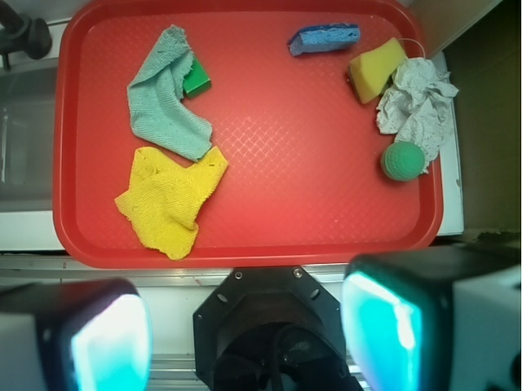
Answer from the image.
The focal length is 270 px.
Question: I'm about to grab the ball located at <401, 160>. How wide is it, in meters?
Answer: Around 0.042 m across.

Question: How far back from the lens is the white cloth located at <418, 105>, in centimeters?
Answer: I'd estimate 27.4 cm.

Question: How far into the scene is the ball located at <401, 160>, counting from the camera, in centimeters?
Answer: Estimated at 26.3 cm.

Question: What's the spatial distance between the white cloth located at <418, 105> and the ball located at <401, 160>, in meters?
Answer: About 0.067 m, straight-line.

